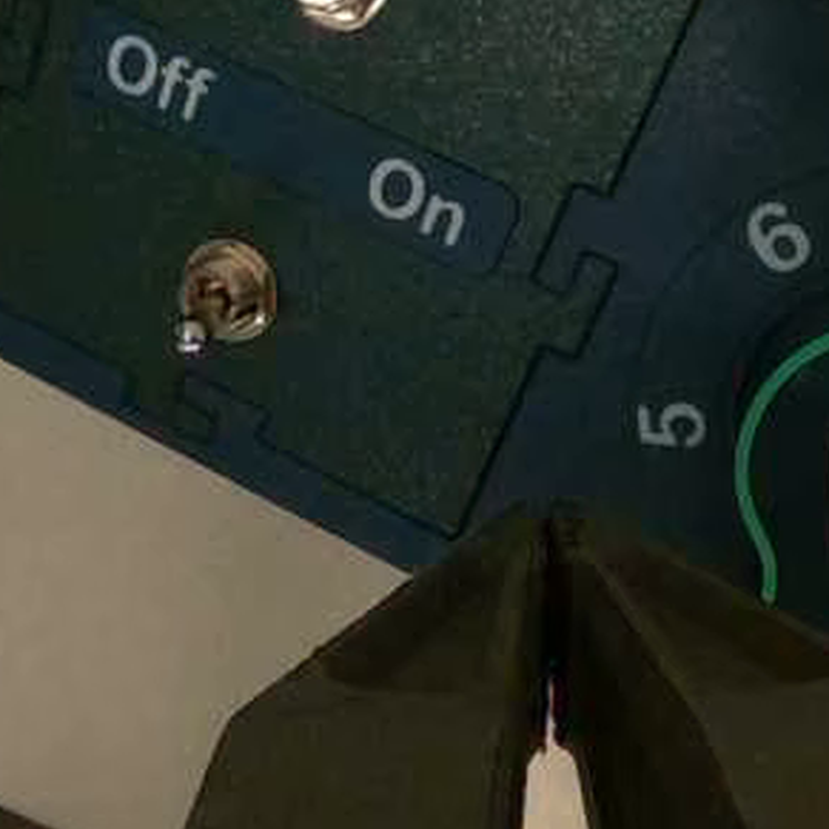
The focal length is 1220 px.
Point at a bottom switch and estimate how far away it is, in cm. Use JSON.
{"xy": [223, 292], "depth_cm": 19.5}
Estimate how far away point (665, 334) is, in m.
0.181
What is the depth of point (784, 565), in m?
0.164
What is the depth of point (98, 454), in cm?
32.2
